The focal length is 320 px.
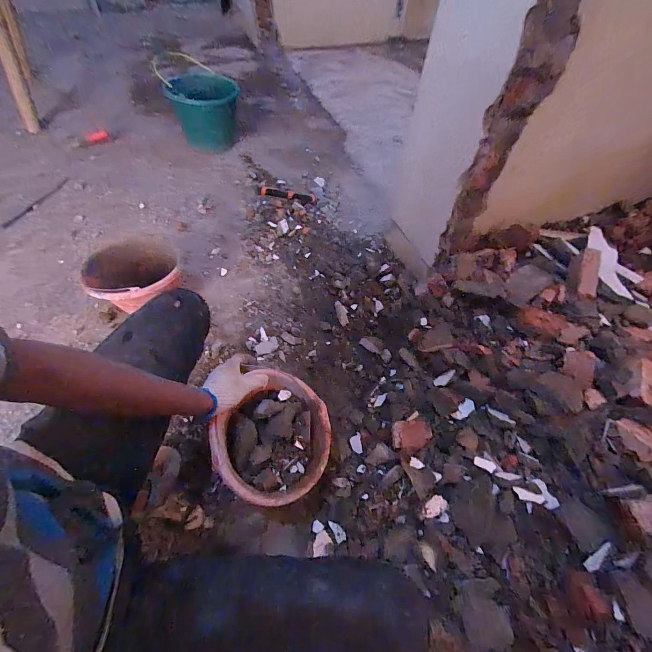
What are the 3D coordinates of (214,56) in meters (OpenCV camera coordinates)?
(-0.614, -1.489, 1.781)

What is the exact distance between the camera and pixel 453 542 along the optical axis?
63.5cm

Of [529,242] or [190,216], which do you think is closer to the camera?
[529,242]

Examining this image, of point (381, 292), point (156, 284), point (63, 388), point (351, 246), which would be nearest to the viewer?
point (63, 388)

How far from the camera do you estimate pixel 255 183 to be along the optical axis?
4.036ft

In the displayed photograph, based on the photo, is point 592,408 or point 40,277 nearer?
point 592,408

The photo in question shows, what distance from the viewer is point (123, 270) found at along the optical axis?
3.300 ft

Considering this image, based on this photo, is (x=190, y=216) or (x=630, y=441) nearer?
(x=630, y=441)

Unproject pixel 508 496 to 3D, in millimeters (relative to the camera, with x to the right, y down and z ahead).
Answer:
(356, 332, 628)

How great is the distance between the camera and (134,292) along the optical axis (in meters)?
0.79

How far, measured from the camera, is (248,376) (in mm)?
675

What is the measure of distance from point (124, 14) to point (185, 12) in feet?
1.49

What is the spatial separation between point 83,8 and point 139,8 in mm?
264

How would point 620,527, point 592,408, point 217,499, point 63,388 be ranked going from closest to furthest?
point 63,388, point 620,527, point 592,408, point 217,499

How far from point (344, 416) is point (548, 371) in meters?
0.47

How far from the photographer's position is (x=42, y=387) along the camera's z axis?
41.5 cm

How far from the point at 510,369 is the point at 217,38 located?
209.6 centimetres

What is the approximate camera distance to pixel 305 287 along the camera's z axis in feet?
3.36

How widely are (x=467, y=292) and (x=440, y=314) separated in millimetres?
88

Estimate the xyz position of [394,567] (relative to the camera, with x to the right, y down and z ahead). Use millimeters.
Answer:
(133, 469, 626)

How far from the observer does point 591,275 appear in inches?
33.67

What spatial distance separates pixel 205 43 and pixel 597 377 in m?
2.33

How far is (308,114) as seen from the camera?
1.44 m
